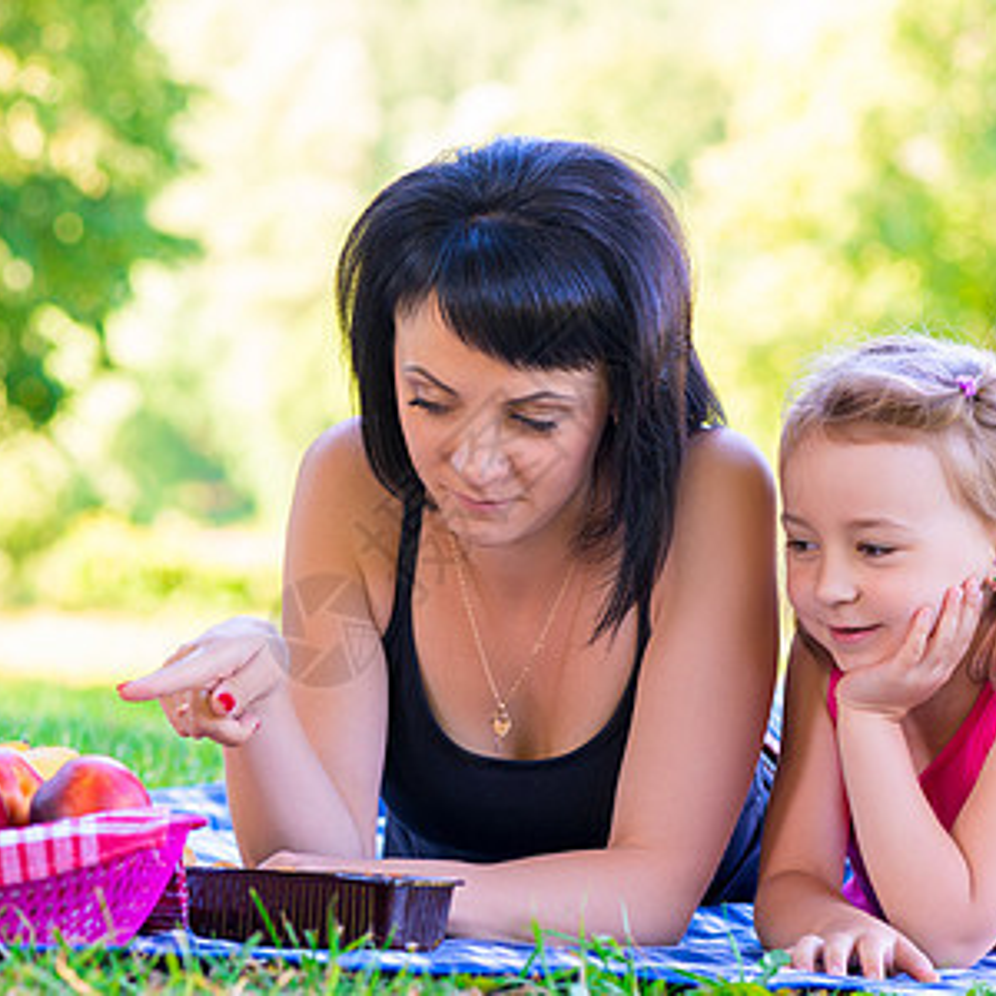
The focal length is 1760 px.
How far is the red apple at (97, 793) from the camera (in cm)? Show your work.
Endpoints: (28, 813), (150, 797)
True size ≈ 16.8 cm
Size in pixels = √((150 − 28)² + (813 − 797)²) = 123 px
Distance = focal length × true size ÷ size in pixels = 1760 × 16.8 ÷ 123 = 240.4 cm
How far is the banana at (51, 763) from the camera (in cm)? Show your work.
Endpoints: (22, 756), (79, 756)
True size ≈ 9.4 cm
Size in pixels = 79 − 22 = 57 px
Distance = focal length × true size ÷ size in pixels = 1760 × 9.4 ÷ 57 = 290.2 cm
